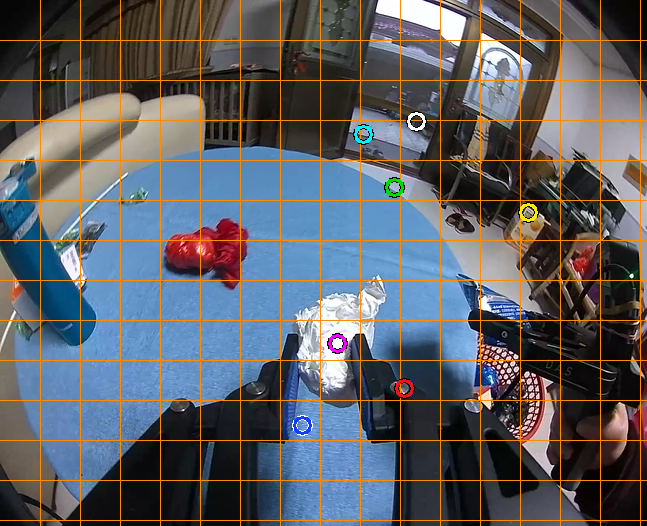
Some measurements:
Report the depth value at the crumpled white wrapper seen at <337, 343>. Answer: 11.3 cm
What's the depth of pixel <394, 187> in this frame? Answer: 211.9 cm
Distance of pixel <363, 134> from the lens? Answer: 252.4 cm
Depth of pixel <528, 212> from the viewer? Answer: 160.0 cm
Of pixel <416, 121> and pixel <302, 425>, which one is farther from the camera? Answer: Pixel <416, 121>
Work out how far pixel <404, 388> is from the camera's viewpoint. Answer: 7.5 cm
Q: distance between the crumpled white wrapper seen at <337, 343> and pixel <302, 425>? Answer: 14.8 cm
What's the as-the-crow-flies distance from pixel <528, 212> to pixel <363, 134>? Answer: 197.8 cm
